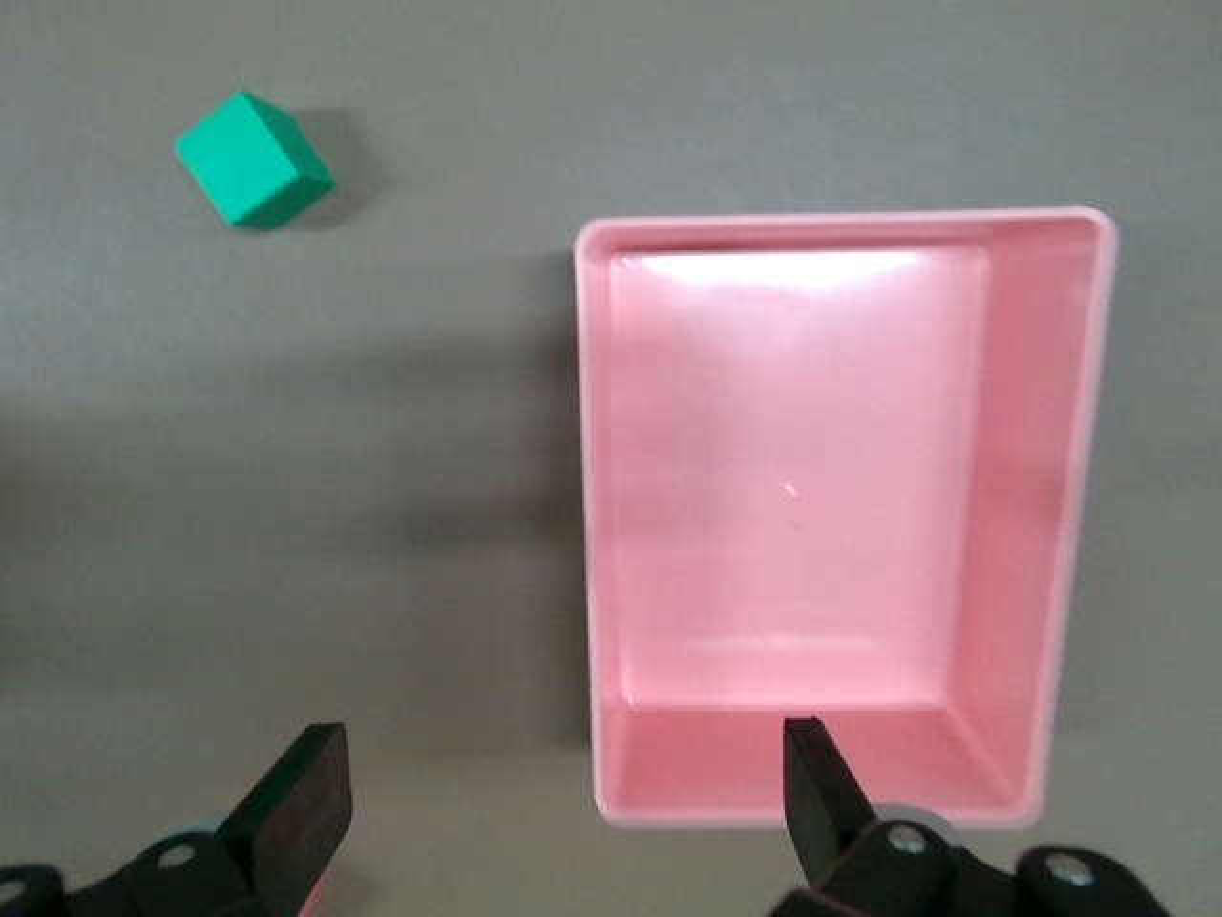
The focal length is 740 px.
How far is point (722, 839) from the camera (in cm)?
53.1
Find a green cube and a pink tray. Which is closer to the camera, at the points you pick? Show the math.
Green cube: at (249, 153), depth ≈ 37.9 cm
Pink tray: at (837, 409), depth ≈ 45.0 cm
Depths: 37.9 < 45.0
Answer: green cube
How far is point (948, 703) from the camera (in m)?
0.487
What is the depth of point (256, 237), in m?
0.439
